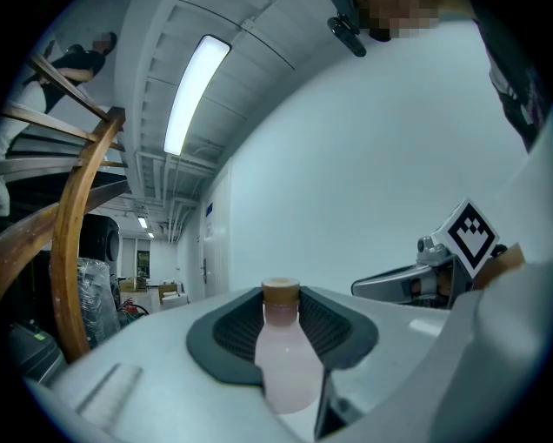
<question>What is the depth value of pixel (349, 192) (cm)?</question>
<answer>41.8 centimetres</answer>
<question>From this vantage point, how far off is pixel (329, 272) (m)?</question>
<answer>0.439 metres</answer>
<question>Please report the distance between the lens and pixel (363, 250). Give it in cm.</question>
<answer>36.8 centimetres</answer>
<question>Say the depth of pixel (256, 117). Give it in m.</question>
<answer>1.008 metres</answer>
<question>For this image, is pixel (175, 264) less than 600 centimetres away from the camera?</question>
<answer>yes</answer>
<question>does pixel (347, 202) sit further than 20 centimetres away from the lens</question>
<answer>yes</answer>
